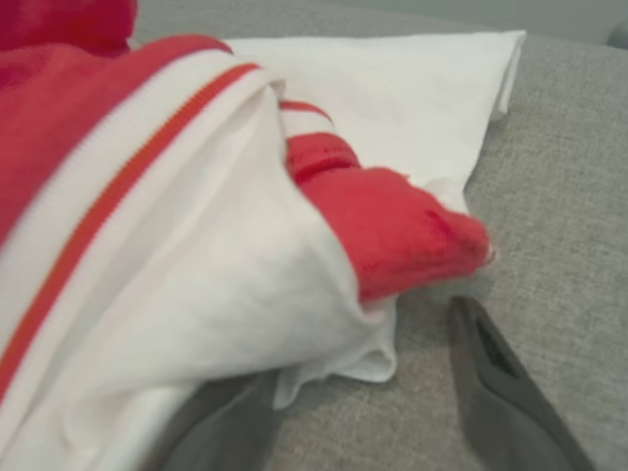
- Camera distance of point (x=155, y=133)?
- 9.1 centimetres
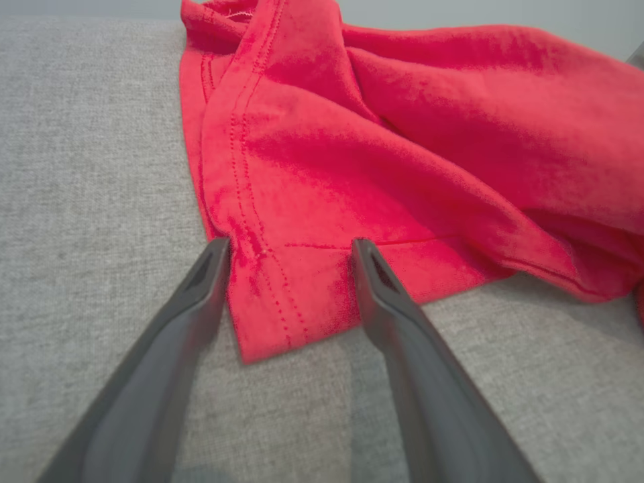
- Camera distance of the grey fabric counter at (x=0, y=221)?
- 8.7 centimetres
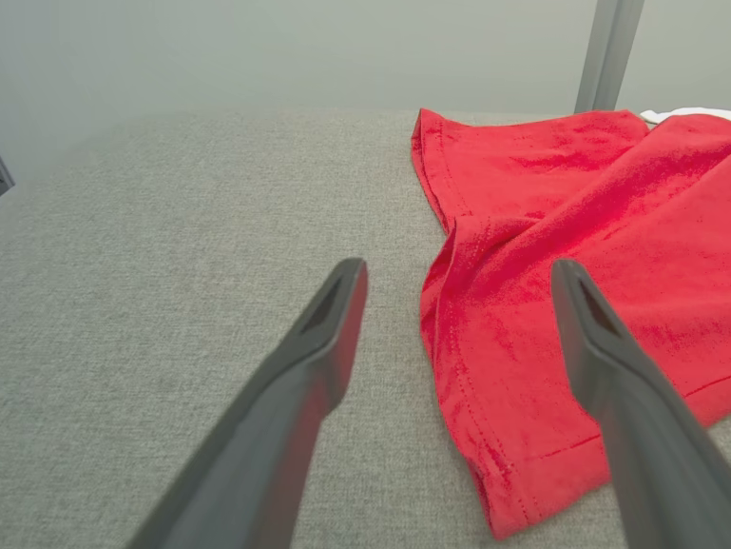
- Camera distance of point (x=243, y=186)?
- 32.7 centimetres
